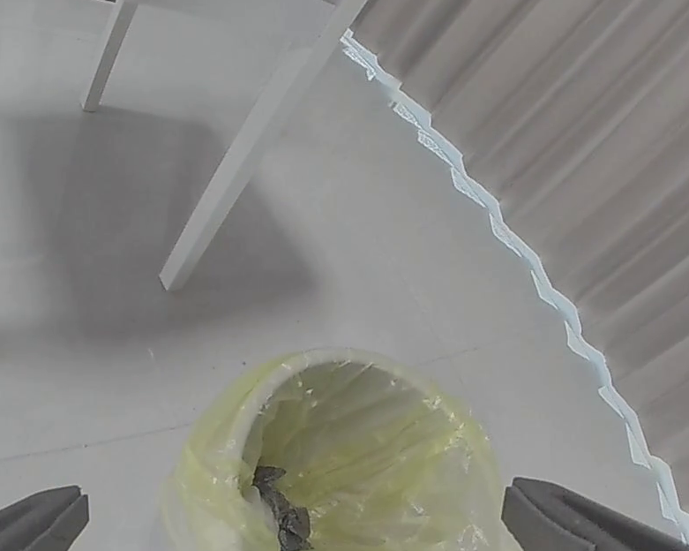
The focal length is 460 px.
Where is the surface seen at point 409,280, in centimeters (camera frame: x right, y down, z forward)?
(13.4, 1.0, 94.1)

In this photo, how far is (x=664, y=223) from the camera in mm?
1191

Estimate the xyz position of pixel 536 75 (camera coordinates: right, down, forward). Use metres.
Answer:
(0.648, -0.651, 1.406)

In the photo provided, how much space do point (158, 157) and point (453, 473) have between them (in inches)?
25.01

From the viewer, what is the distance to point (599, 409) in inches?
45.94

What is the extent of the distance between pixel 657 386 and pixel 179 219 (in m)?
1.325

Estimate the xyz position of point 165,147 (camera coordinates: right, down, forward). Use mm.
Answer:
(-304, -221, 732)

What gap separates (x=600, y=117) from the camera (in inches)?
49.68

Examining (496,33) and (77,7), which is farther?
(496,33)

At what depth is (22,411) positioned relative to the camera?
36.5 cm

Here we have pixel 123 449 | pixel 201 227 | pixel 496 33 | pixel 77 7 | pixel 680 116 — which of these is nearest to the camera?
pixel 123 449

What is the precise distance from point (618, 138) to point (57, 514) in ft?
4.929

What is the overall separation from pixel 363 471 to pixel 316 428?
66 millimetres

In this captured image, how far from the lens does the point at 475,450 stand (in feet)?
1.141

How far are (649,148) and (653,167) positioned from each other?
58 mm

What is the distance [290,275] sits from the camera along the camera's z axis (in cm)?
72.5

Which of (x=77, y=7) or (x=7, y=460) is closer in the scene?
(x=7, y=460)

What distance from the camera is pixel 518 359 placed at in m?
1.025

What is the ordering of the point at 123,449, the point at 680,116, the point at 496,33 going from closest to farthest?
the point at 123,449 → the point at 680,116 → the point at 496,33

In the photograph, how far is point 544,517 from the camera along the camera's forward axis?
7.5 centimetres

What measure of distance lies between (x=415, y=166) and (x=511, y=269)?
0.421 meters

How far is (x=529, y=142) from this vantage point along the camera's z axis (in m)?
1.430

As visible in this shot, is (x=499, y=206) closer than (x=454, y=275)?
No
